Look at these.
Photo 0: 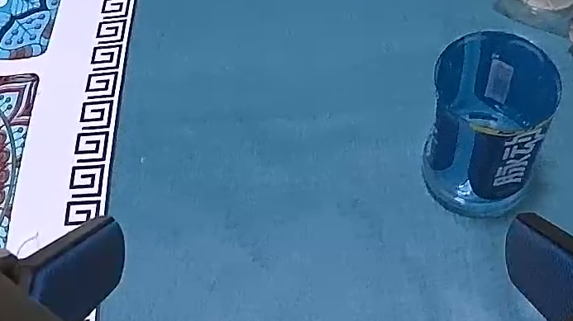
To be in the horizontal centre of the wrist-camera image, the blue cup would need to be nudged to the left.
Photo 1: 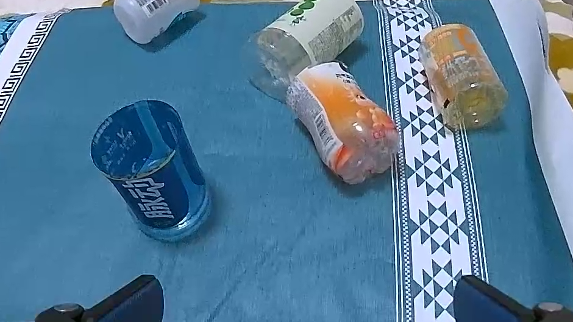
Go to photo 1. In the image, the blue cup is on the left.
